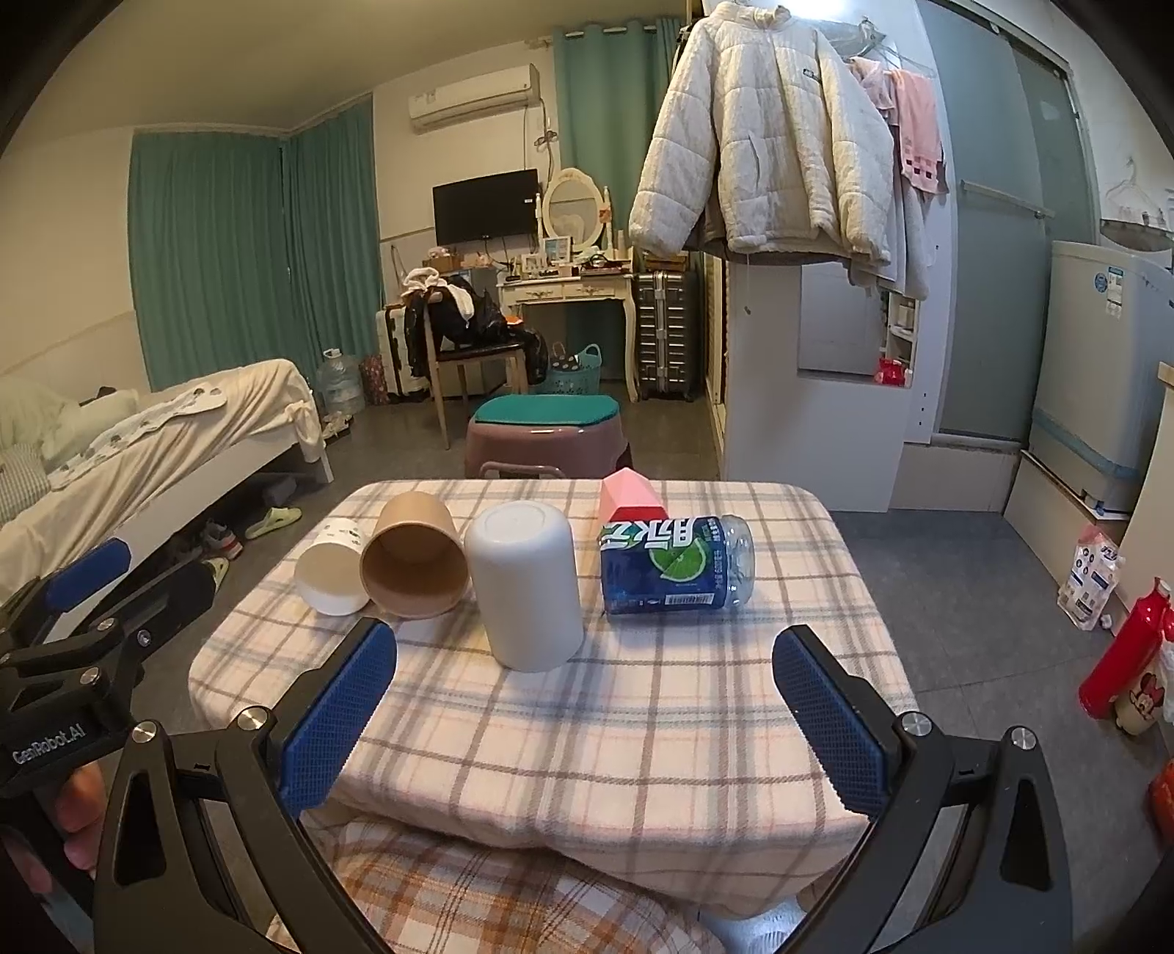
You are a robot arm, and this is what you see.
**Question:** Width across the plain white cup at (519, 548), please.
**Answer:** 0.066 metres

**Question:** Looking at this picture, how long is the plain white cup at (519, 548)?
**Answer:** 0.118 metres

**Question:** depth of the brown paper cup at (413, 568)
**Answer:** 0.395 metres

**Question:** What is the true 3D distance from the plain white cup at (519, 548) to the brown paper cup at (413, 568)?
**Answer:** 0.185 metres

